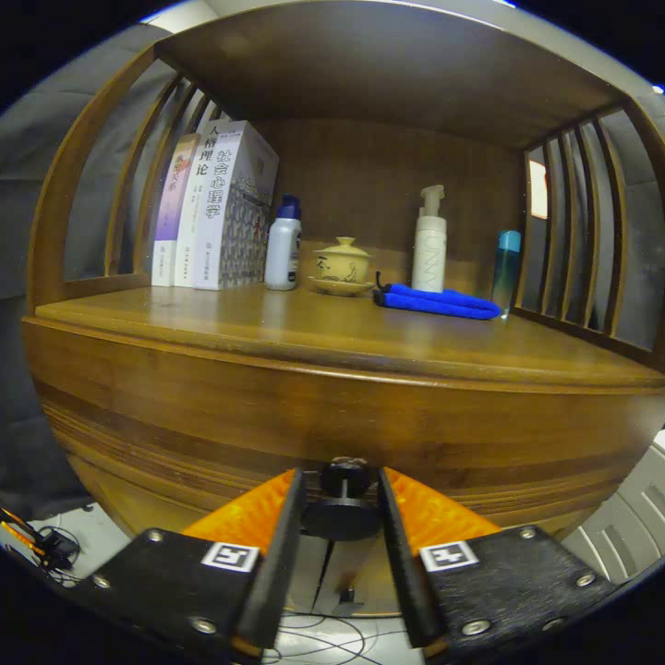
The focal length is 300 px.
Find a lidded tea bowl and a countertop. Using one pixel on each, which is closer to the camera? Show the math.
Lidded tea bowl: pixel (341, 265), depth ≈ 35.2 cm
Countertop: pixel (258, 328), depth ≈ 16.5 cm
Comparison: 16.5 < 35.2
Answer: countertop
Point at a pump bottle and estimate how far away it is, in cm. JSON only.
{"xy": [429, 242], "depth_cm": 37.5}
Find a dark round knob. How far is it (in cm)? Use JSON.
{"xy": [341, 506], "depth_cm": 10.8}
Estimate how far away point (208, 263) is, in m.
0.308
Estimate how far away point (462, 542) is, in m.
0.062
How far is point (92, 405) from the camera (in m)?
0.149
